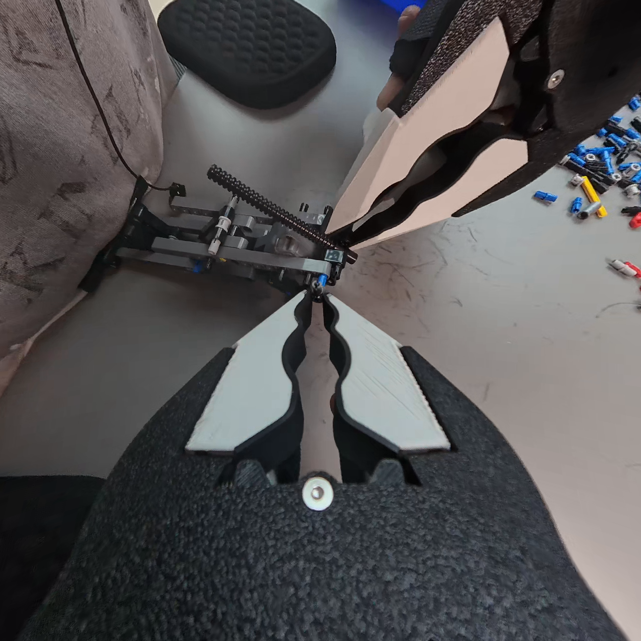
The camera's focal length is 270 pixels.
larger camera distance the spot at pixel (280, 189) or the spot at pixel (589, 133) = spot at pixel (280, 189)
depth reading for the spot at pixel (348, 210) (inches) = 5.6
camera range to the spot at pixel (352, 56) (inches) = 11.0
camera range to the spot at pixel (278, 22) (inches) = 10.5
